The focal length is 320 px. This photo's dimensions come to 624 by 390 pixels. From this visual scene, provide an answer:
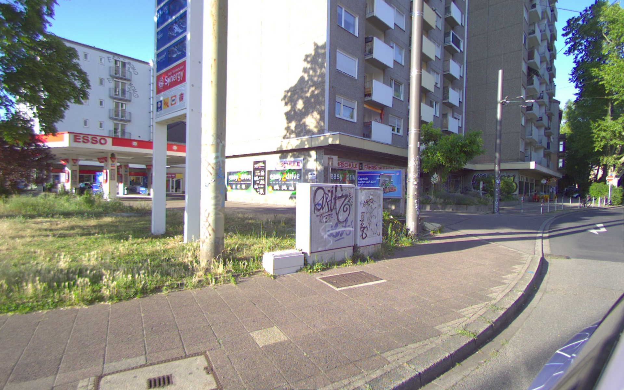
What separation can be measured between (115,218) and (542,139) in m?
49.9

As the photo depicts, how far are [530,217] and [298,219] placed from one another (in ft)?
54.2

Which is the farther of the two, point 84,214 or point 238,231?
point 84,214

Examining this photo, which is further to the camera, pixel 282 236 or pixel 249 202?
pixel 249 202

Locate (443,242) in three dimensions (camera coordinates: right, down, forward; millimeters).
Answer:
(3439, 1250, 8195)

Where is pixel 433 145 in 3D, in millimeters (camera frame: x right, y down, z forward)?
(8246, -2860, 21125)

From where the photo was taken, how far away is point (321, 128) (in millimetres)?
19316

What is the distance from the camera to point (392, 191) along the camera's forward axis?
425 inches

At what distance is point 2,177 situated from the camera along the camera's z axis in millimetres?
13546

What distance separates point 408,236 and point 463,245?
4.31ft

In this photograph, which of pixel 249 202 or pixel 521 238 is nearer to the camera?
pixel 521 238

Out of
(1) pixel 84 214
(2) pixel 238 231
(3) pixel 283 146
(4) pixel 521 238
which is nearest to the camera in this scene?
(2) pixel 238 231

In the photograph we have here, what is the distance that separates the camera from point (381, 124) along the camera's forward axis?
22.4 m

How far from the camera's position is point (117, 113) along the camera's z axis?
48053 mm

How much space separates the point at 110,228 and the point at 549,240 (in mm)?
12771

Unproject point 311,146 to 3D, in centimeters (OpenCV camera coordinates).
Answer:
(23, -264, 1979)

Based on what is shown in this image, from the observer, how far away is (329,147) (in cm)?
1948

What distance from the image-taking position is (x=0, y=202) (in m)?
14.3

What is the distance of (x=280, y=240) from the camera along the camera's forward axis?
6.72 metres

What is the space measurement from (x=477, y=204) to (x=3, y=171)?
2307 centimetres

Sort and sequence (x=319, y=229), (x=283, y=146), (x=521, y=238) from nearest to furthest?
(x=319, y=229)
(x=521, y=238)
(x=283, y=146)

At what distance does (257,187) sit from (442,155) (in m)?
12.8

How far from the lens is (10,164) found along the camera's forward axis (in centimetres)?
1343
